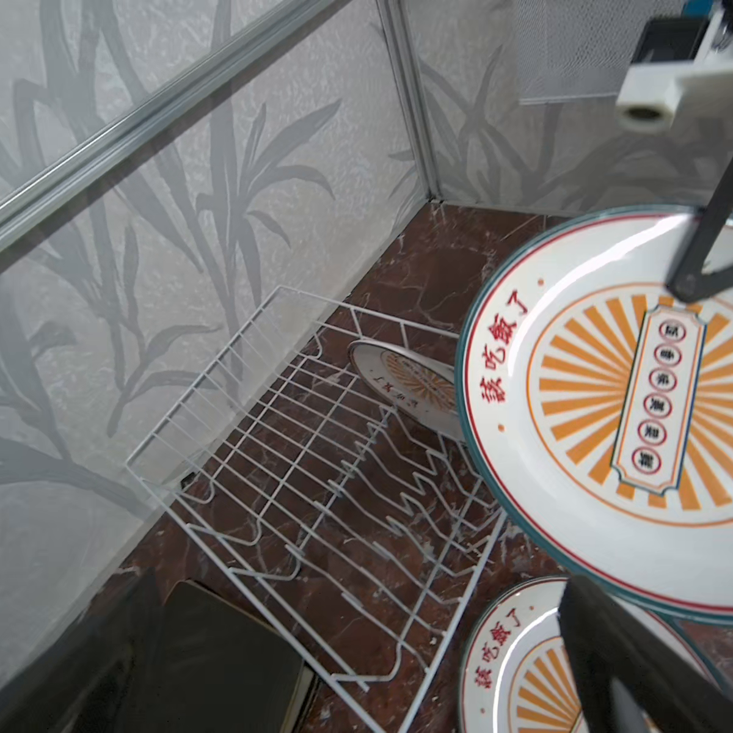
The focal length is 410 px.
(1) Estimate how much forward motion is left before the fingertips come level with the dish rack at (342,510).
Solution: Along the tool axis, the dish rack sits beyond the tool tip by 32.8cm.
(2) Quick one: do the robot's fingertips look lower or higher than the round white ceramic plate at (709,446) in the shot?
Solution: The robot's fingertips are lower in the shot.
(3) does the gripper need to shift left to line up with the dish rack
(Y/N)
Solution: Y
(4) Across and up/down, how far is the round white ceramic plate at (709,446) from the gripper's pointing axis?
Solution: To line the gripper up with the round white ceramic plate at (709,446) in its own frame, it should move 17.5cm to the right and 3.7cm down.
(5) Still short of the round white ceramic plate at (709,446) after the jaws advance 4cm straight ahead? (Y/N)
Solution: Y
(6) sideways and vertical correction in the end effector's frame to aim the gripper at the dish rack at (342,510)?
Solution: In the end effector's frame, pointing the fingers straight at the dish rack at (342,510) calls for a shift of 1.6cm to the left and 30.0cm down.
